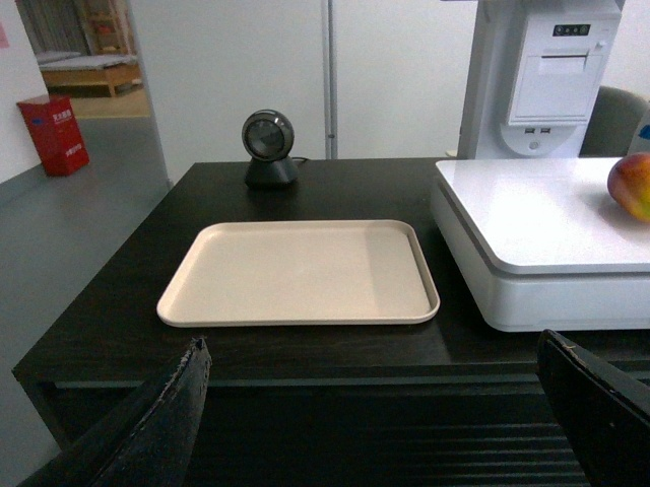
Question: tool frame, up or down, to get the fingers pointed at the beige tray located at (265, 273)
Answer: down

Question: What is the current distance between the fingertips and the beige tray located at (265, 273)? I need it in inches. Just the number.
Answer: 16.4

